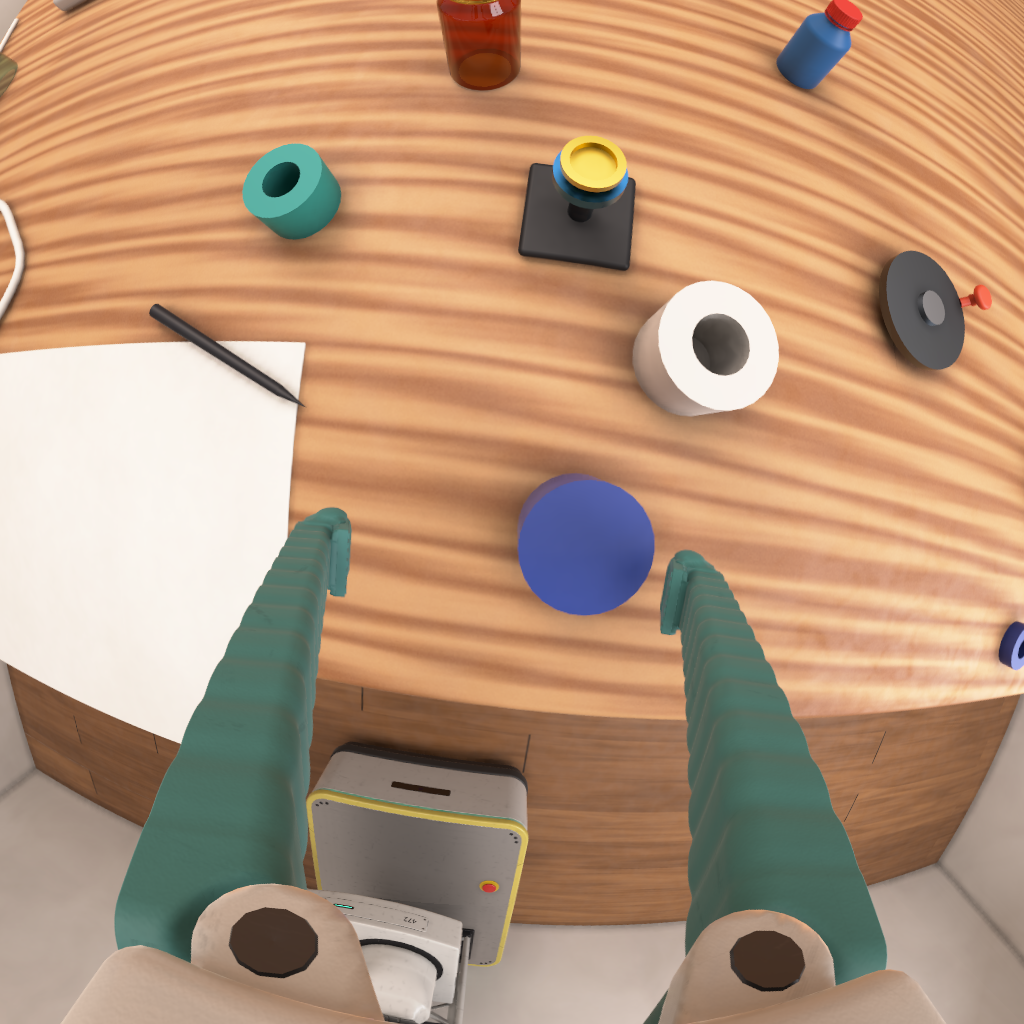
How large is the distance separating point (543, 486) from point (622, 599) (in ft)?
0.33

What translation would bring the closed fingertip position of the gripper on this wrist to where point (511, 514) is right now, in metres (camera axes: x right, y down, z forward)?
(0.002, -0.032, 0.092)

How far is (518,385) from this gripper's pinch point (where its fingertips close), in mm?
154

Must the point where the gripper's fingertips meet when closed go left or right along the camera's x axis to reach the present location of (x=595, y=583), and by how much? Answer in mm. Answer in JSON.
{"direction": "right", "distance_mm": 57}

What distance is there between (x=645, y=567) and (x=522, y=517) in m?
0.09

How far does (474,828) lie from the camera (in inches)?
37.40

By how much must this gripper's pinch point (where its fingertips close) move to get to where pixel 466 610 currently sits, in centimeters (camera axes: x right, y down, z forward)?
(-3.5, 4.7, 10.3)

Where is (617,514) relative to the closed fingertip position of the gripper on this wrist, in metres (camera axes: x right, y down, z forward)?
(0.070, -0.032, 0.016)

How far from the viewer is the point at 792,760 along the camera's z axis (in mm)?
84

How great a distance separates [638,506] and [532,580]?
0.274ft

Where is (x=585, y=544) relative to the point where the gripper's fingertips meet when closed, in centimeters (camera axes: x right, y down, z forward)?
(5.0, -1.3, 1.9)

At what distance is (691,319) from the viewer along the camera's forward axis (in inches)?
11.80

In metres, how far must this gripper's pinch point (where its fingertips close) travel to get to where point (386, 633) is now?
0.16

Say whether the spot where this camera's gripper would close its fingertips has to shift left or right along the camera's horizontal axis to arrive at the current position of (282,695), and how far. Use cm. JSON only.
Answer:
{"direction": "left", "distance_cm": 4.5}

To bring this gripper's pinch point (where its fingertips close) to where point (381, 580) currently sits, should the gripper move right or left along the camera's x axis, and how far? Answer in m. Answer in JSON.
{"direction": "left", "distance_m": 0.105}

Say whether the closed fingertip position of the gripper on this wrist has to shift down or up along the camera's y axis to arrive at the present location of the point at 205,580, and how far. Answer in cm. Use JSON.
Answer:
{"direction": "down", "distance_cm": 3.0}

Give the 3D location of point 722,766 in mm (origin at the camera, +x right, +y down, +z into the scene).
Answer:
(44, 54, 90)

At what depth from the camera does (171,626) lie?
40.8 centimetres

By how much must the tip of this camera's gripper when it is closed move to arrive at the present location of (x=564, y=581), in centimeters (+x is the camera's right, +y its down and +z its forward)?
(3.6, 1.2, 2.2)

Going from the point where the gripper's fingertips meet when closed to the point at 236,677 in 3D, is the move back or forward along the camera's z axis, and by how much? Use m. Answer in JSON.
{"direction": "back", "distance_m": 0.209}
